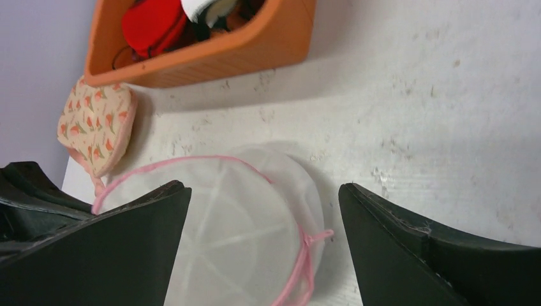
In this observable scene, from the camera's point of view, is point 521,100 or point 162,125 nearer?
point 521,100

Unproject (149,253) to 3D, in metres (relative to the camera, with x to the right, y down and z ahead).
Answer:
(-0.044, 0.037, 0.102)

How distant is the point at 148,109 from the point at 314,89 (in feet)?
1.08

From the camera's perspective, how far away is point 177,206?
133mm

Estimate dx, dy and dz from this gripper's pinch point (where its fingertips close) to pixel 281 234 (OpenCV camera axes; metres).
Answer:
(0.013, 0.045, 0.065)

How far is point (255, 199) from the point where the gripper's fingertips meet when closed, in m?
0.07

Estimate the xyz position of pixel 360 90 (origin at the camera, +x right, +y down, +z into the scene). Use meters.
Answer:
(0.091, -0.062, 0.273)

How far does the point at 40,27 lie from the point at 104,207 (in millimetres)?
701

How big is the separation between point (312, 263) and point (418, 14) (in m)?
0.24

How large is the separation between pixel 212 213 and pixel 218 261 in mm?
35

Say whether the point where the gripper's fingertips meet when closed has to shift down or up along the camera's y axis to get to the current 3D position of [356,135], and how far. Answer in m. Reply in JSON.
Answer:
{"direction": "up", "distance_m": 0.035}

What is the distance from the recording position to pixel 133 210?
97 millimetres

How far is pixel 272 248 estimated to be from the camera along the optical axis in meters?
0.21

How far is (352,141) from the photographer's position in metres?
0.27

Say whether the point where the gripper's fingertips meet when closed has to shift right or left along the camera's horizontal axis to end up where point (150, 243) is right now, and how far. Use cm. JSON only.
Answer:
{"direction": "left", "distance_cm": 4.1}

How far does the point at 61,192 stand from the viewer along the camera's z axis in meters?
0.24

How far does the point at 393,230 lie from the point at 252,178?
0.15 m

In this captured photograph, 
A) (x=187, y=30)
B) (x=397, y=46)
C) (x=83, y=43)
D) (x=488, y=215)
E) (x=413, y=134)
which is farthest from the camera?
(x=83, y=43)

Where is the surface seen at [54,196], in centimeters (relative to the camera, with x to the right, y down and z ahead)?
(-17.9, 3.7, 22.9)

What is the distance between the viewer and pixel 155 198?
0.11m

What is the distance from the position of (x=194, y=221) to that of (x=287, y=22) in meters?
0.19

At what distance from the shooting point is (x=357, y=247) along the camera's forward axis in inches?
4.75

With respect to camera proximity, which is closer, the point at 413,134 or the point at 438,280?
the point at 438,280

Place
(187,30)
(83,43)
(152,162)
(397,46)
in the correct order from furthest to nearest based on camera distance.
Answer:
1. (83,43)
2. (152,162)
3. (187,30)
4. (397,46)

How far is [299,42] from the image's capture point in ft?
0.94

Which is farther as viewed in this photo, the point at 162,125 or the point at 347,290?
the point at 162,125

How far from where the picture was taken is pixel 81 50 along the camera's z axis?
727 mm
